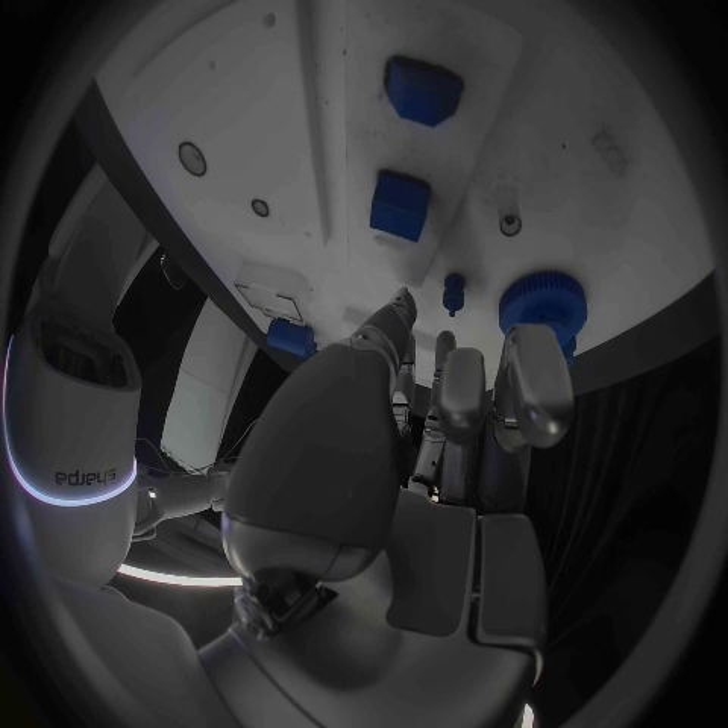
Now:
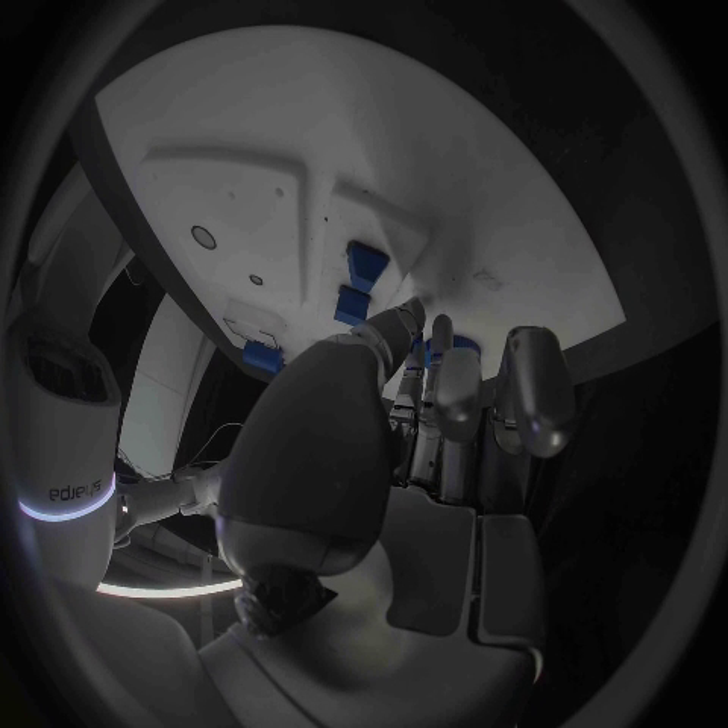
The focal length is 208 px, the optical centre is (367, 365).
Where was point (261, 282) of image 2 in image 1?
[267, 211]
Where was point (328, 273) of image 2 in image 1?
[357, 150]
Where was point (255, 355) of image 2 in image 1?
[281, 337]
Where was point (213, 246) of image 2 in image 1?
[203, 169]
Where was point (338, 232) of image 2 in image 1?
[368, 47]
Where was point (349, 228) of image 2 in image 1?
[385, 33]
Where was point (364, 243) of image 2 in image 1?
[415, 58]
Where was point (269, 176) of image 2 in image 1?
[254, 4]
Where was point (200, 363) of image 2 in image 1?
[244, 363]
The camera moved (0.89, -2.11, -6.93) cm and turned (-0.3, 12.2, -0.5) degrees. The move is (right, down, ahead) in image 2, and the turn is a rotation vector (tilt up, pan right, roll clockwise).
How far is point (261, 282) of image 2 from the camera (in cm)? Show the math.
Same point in image 1: (267, 211)
Lens distortion: too large to triangulate
Depth by eye: about 15.9 cm
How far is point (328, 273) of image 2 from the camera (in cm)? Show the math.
Same point in image 1: (357, 150)
Lens distortion: too large to triangulate
Depth by eye: about 13.4 cm
